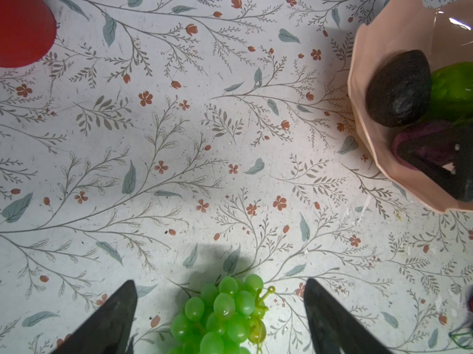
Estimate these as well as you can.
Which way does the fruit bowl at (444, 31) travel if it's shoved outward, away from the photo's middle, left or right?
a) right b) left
a)
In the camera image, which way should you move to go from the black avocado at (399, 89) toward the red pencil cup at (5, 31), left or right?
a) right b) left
b)
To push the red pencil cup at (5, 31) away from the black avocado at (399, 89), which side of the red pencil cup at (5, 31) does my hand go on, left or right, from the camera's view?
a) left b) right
b)
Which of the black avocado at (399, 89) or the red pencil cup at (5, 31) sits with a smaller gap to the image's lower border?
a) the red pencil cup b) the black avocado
b)
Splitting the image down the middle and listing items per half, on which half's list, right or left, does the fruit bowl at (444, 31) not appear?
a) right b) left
b)
